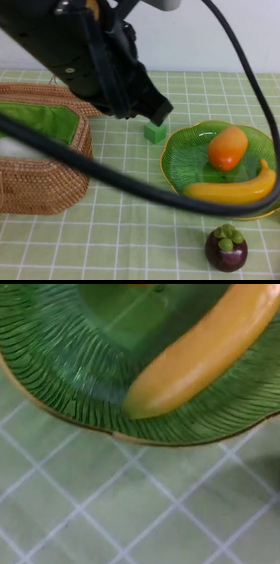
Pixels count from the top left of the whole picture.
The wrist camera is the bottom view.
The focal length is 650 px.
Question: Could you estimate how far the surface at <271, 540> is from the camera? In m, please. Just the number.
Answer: 0.425

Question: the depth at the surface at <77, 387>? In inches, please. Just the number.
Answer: 16.3

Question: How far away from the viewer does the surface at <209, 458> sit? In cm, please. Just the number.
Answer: 44.0

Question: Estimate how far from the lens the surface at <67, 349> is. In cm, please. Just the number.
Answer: 42.8

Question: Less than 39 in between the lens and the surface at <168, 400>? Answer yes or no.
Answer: yes

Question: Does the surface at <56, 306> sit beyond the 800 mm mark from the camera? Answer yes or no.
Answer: no

